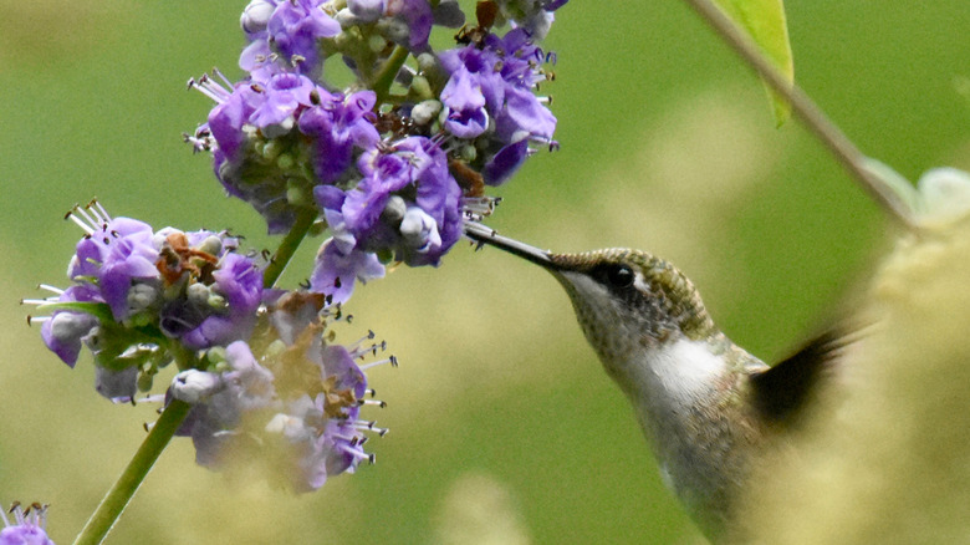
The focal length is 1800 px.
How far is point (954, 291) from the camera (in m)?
0.144
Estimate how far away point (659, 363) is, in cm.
27.6
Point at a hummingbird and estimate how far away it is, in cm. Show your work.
Location: (685, 372)
Edge pixels: (473, 223), (764, 451)
Size in pixels = √((764 - 473)² + (451 - 223)²) = 370 px
Actual size ≈ 5.6 cm
Depth = focal length × actual size / size in pixels = 1800 × 5.6 / 370 = 27.2 cm
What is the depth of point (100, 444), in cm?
24.6
